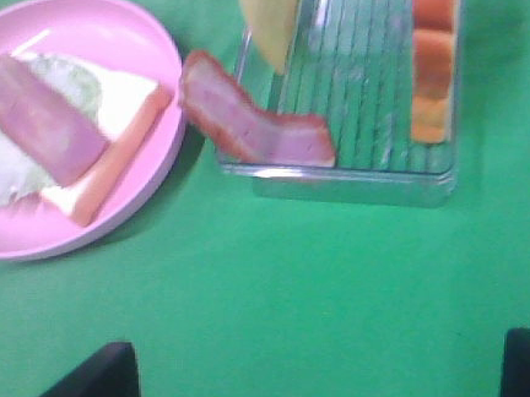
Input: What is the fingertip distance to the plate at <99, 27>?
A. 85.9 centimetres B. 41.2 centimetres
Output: B.
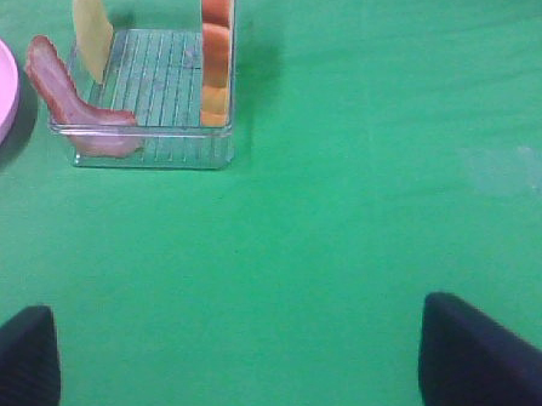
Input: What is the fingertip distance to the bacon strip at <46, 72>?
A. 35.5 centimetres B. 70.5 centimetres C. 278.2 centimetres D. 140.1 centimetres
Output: A.
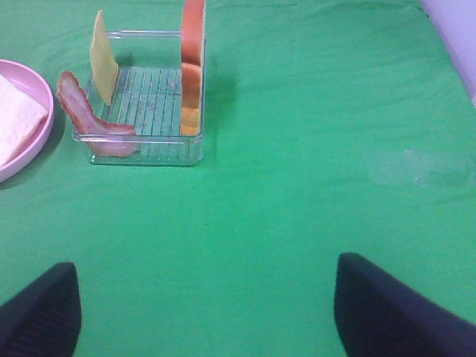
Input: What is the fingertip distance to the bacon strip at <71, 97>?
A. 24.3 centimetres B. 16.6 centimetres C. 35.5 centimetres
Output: C.
